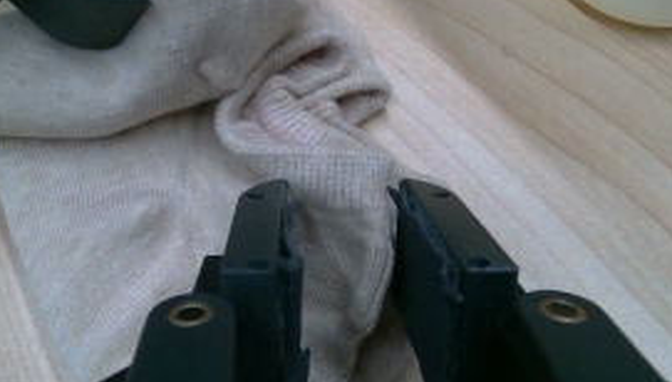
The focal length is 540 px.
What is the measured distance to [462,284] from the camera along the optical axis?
2.69 inches

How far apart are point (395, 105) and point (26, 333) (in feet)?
0.320

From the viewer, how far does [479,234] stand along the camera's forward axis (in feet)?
0.249

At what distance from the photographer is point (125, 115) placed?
0.101 m

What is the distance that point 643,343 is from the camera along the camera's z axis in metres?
0.109

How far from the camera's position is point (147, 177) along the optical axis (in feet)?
0.351

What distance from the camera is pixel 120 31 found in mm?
89

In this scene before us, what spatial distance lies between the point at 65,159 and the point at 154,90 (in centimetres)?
2.8

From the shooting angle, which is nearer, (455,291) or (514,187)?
(455,291)

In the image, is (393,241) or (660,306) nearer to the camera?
(393,241)

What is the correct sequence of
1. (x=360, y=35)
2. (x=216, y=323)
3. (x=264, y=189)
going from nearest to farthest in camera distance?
(x=216, y=323)
(x=264, y=189)
(x=360, y=35)

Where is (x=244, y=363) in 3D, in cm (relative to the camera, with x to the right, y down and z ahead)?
(-1.1, 2.1, 6.6)

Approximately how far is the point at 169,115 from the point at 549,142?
0.287 feet

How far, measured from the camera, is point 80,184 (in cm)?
10.6

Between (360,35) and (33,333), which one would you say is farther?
(360,35)

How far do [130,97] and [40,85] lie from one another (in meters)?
0.017

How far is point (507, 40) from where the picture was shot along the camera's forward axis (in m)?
0.144

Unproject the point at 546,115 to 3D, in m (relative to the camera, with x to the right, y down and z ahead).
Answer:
(0.050, -0.018, 0.133)

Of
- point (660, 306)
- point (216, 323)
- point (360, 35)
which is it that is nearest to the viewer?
point (216, 323)

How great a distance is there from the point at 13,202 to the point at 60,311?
0.108ft

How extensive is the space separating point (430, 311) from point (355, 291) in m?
0.016

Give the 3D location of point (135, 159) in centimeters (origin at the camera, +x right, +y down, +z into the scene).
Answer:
(-4.2, -0.6, 11.0)

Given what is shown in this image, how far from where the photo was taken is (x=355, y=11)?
0.487 ft
